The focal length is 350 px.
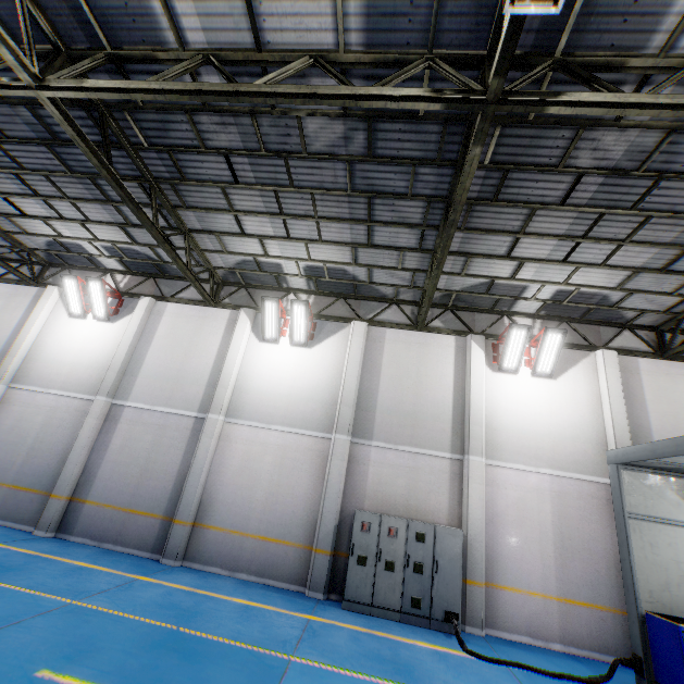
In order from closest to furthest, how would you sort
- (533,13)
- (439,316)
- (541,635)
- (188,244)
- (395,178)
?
(533,13) → (395,178) → (541,635) → (188,244) → (439,316)

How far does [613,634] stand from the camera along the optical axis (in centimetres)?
838

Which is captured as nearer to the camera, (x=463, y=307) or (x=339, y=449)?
(x=339, y=449)

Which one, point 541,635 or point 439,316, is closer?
point 541,635

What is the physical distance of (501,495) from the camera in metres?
9.75

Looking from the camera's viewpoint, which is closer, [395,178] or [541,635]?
[395,178]

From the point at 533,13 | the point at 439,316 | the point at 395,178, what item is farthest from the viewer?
the point at 439,316

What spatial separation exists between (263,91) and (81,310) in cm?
1153

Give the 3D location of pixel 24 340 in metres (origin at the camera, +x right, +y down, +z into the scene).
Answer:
(-11.55, -0.03, 12.56)

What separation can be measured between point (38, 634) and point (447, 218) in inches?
407

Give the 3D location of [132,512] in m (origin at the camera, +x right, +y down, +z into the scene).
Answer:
(-6.18, 5.03, 10.17)

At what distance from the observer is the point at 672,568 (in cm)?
727

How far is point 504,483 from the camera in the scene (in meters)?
9.87

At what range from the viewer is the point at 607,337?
452 inches

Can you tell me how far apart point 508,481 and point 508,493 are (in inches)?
12.4

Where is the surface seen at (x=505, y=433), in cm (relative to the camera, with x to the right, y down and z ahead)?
(486, 273, 1042)

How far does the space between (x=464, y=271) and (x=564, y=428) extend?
5.53 m

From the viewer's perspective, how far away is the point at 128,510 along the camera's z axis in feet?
33.5

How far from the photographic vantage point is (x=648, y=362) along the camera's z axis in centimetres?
1101

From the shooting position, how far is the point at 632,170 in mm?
6822

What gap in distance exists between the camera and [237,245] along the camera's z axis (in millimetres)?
11128

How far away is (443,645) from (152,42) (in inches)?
508

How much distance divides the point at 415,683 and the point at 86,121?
12.7m
